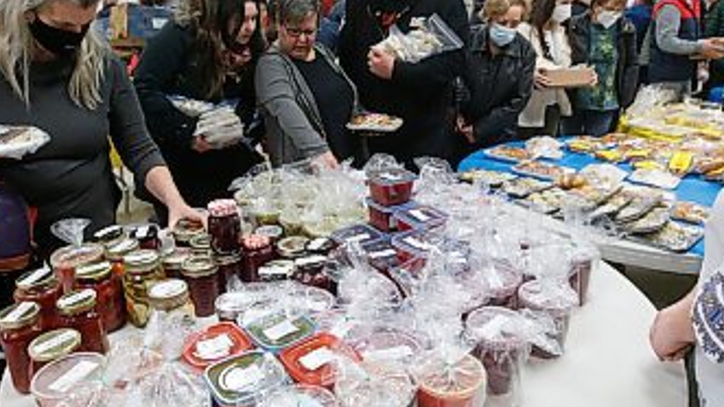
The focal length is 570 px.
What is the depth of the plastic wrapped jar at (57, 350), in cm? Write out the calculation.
Opposite edges: (30, 364), (81, 334)
Actual span ≈ 10.1 cm
Span in pixels = √((81 − 30)² + (364 − 334)²) = 59 px
Distance from the camera = focal length × actual span / span in pixels = 570 × 10.1 / 59 = 97.6 cm
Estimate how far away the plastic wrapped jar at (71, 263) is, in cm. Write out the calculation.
Opposite edges: (62, 289), (103, 248)
Actual span ≈ 12.4 cm
Span in pixels = √((103 − 62)² + (289 − 248)²) = 58 px
Distance from the camera = focal length × actual span / span in pixels = 570 × 12.4 / 58 = 121.9 cm
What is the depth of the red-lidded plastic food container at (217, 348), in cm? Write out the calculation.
Opposite edges: (181, 357), (244, 331)
Actual span ≈ 11.4 cm
Span in pixels = √((244 − 181)² + (357 − 331)²) = 68 px
Distance from the camera = focal length × actual span / span in pixels = 570 × 11.4 / 68 = 95.6 cm
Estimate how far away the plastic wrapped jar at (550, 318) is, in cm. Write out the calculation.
Opposite edges: (546, 278), (546, 358)
Actual span ≈ 15.7 cm
Span in pixels = 358 − 278 = 80 px
Distance from the camera = focal length × actual span / span in pixels = 570 × 15.7 / 80 = 111.9 cm
